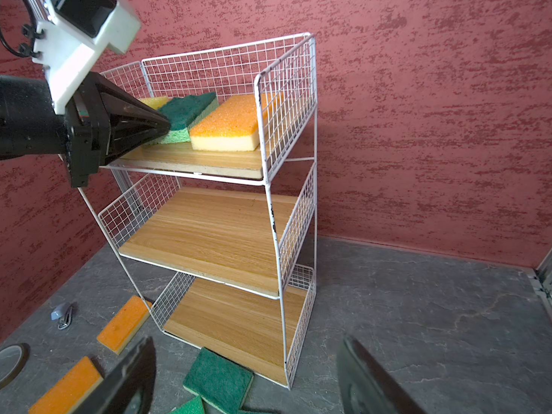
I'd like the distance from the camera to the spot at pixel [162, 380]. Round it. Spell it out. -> forty-seven centimetres
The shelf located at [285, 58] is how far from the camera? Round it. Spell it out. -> twenty-three centimetres
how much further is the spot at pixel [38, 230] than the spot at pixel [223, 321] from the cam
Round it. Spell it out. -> ten centimetres
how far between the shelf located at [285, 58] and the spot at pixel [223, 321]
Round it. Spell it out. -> fifty centimetres
